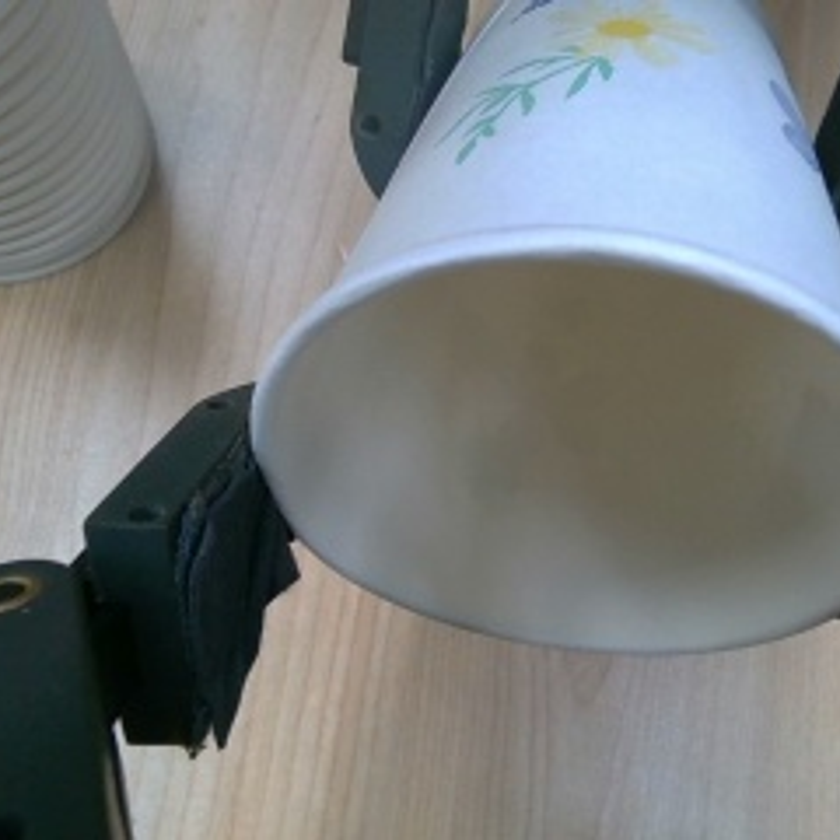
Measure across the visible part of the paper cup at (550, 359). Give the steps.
Actual span ≈ 6.3 cm
Edge pixels: (266, 477), (839, 241)
Span in pixels = sqrt((839 - 266)^2 + (477 - 241)^2) = 620 px
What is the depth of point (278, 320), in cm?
19.4
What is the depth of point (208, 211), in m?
0.196
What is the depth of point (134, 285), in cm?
18.9
